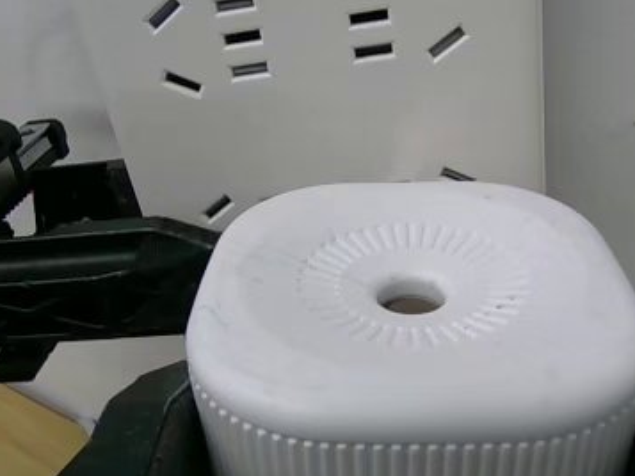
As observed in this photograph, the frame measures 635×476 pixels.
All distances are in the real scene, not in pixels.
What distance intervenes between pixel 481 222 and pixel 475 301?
20 millimetres

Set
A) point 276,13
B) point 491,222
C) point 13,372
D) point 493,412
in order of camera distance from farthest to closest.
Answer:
point 13,372 → point 276,13 → point 491,222 → point 493,412

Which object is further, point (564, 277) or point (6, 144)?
point (6, 144)

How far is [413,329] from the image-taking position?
8.0cm

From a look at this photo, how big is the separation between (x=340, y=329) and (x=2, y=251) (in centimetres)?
10.9

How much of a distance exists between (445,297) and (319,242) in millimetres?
21

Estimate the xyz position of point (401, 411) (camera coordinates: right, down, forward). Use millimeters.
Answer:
(9, 18, 69)

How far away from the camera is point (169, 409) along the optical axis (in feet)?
0.26

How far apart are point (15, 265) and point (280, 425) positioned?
10.9 cm

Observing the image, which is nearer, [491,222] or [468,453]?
[468,453]

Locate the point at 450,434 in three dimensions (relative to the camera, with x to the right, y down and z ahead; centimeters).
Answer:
(1.4, 2.0, 6.8)

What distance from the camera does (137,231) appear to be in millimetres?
150

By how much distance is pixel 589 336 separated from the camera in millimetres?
76

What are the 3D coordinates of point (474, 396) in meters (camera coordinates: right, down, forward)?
(0.016, 0.016, 0.069)

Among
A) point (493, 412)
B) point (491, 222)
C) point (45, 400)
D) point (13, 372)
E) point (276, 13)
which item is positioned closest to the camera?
point (493, 412)

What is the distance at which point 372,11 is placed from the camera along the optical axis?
131mm

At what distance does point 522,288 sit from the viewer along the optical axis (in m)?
0.09

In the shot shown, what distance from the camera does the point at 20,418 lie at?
489 mm

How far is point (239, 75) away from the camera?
0.465 feet

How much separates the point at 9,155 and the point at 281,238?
0.12 meters

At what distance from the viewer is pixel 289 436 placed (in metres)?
0.07

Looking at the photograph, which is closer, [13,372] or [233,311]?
[233,311]
